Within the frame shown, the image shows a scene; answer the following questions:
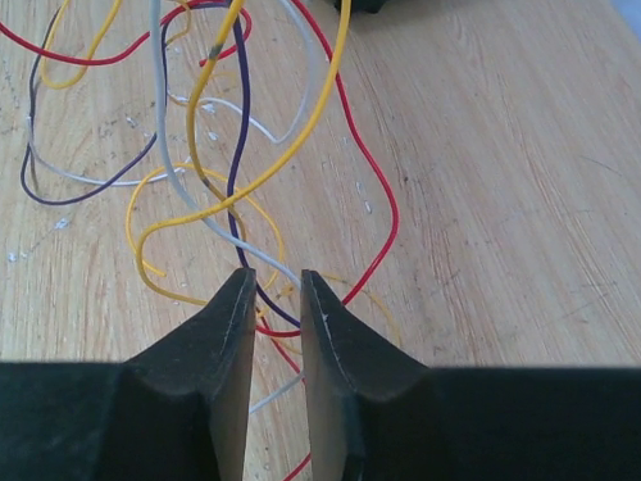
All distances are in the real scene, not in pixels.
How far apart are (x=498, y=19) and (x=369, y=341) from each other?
1.609ft

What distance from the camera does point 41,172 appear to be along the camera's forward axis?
0.891 feet

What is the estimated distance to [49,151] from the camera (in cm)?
27.8

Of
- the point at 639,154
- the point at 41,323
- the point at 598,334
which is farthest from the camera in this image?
the point at 639,154

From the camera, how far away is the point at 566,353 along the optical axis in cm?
33.5

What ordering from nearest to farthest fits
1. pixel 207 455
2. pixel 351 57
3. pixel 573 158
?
pixel 207 455
pixel 351 57
pixel 573 158

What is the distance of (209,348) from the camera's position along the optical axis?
8.7cm

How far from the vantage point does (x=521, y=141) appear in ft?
1.370

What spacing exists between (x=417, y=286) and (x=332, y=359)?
0.804 ft

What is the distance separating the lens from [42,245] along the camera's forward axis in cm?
25.5

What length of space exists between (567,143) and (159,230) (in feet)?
1.141

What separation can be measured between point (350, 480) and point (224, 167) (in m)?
0.271

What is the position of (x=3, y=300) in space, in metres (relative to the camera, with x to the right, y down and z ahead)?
(-0.155, 0.030, 0.237)

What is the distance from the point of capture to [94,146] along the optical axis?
0.289 m

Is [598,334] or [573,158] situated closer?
[598,334]

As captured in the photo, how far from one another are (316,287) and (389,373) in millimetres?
52

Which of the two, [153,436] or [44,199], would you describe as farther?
[44,199]

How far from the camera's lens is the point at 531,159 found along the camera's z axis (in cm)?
41.1

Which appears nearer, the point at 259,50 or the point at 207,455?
the point at 207,455

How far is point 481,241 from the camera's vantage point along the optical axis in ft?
1.163

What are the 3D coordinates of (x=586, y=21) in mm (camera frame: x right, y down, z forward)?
(286, -236, 544)

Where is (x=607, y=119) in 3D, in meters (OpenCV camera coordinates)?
(0.263, -0.111, 0.470)

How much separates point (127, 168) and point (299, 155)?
111 mm
